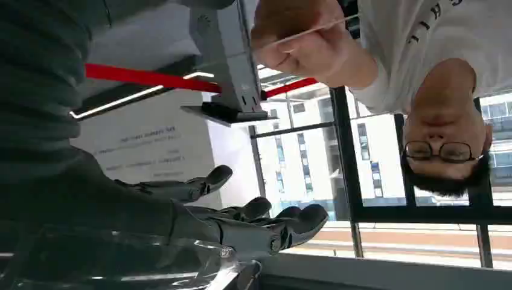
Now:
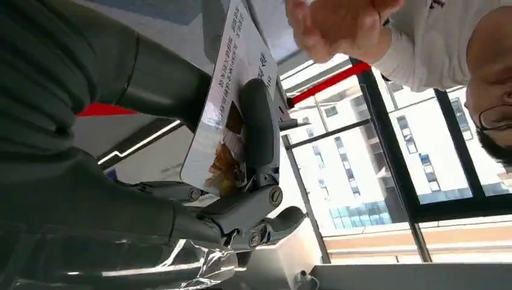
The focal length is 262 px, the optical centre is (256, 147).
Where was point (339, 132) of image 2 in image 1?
[302, 130]
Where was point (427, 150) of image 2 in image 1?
[378, 159]
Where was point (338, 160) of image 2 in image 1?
[297, 156]
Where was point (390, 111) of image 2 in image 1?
[353, 118]
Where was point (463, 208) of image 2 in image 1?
[397, 214]
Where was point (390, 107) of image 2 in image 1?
[353, 114]
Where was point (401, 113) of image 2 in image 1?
[361, 121]
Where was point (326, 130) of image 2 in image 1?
[292, 125]
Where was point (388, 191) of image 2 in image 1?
[338, 191]
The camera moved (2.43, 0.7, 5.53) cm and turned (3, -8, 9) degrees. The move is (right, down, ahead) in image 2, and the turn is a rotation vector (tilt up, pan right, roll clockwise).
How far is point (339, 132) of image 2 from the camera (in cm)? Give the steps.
In image 1: (302, 130)
Lens distortion: small
With the camera's turn undone = (302, 130) rotated by (-3, 8, -9) degrees = (338, 133)
Shift in x = 338 − 339 = -1 px, too small to triangulate
Depth ≈ 355.4 cm
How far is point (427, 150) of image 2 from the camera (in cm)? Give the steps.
In image 1: (378, 159)
Lens distortion: small
With the camera's turn undone = (378, 159) rotated by (-3, 8, -9) degrees = (428, 150)
Shift in x = 428 − 427 = 1 px, too small to triangulate
Depth ≈ 288.4 cm
